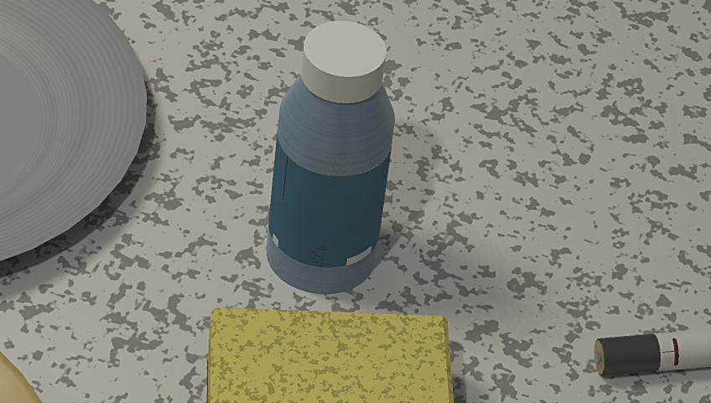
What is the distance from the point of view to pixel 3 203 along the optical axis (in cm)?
106.2

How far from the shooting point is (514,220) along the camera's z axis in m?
1.09

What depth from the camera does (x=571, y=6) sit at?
1186 millimetres

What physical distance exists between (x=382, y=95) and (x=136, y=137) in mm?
124

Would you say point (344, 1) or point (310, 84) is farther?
point (344, 1)

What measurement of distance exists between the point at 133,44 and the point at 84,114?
0.194ft

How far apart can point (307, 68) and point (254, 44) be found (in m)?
0.16

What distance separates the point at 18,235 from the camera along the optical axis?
3.418 feet

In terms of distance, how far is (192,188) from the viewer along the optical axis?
42.84 inches

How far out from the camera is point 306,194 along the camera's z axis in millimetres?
1019

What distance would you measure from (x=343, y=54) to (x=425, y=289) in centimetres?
11.6

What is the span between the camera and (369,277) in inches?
41.84

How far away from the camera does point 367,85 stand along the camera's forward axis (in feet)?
3.25

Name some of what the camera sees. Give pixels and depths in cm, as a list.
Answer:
- bottle (331, 162): 100.4 cm

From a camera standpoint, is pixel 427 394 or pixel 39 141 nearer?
pixel 427 394

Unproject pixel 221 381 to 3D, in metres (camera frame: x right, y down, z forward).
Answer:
(-0.048, 0.064, 0.978)

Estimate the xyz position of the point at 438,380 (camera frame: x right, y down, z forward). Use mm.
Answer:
(30, 64, 987)

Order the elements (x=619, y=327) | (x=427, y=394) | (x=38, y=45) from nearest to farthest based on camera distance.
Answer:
(x=427, y=394) < (x=619, y=327) < (x=38, y=45)
